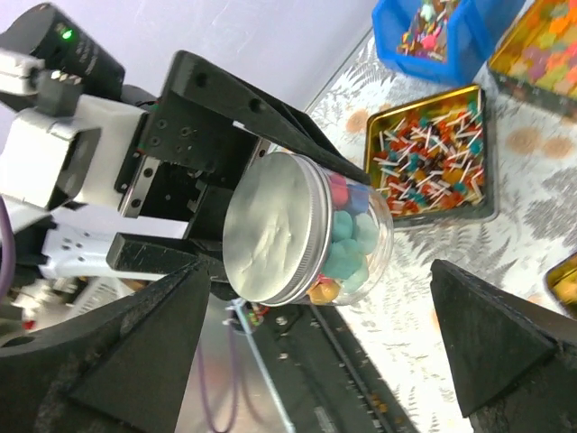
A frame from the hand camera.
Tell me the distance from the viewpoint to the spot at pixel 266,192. 0.220m
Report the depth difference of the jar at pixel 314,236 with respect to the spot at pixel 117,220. -0.670m
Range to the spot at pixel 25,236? 0.493m
